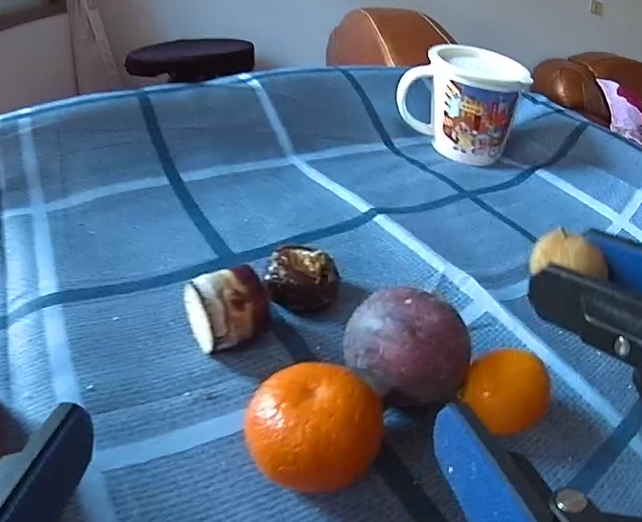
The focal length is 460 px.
* **printed white mug visible:** Yes.
* **the spot at column 335, row 152 camera depth:** 39.0 centimetres.
* **purple round fruit (x, y):** column 407, row 346
* **the spot at column 537, row 283-the spot at column 437, row 167 closer to camera:** The spot at column 537, row 283.
* **table pixel:** column 128, row 190
